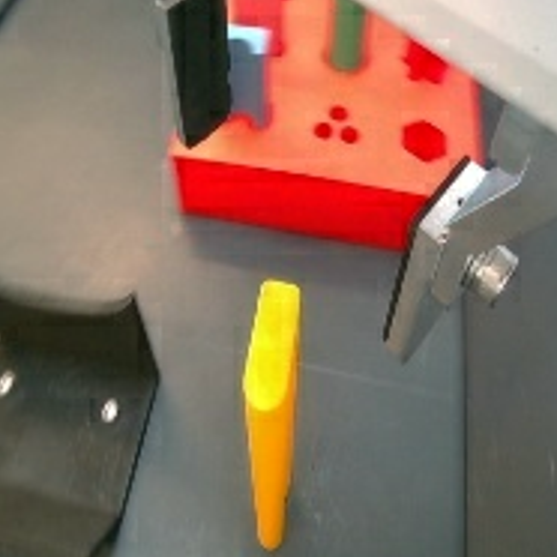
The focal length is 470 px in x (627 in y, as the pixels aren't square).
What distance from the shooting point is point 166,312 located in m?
0.348

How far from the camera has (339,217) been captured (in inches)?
14.27

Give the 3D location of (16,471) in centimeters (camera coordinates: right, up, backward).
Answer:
(-16.4, -9.1, -28.6)

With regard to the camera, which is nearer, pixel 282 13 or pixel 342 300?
pixel 342 300

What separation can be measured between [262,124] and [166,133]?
0.389 ft

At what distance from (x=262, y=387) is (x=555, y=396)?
0.651 ft

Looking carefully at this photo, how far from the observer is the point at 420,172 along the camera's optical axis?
13.54 inches

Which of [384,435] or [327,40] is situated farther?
[327,40]

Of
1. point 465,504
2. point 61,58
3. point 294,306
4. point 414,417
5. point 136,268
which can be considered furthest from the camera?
point 61,58

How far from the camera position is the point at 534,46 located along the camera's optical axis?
0.068m

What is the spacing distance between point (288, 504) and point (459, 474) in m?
0.110

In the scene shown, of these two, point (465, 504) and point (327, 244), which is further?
point (327, 244)

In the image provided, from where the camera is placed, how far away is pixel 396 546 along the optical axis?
0.275 meters

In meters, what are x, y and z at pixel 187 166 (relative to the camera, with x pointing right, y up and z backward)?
(-0.070, 0.064, -0.357)

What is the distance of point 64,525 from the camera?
0.257 metres

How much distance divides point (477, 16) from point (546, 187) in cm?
3.0

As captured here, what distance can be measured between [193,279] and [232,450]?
10.9cm

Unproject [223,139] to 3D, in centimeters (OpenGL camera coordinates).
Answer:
(-4.2, 7.9, -35.9)

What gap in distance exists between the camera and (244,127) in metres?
0.365

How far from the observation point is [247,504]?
285 mm

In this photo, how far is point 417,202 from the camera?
0.339m

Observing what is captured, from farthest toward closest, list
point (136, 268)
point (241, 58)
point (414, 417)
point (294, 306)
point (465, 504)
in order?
point (136, 268) > point (241, 58) > point (414, 417) > point (465, 504) > point (294, 306)

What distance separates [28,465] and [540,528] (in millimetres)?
300
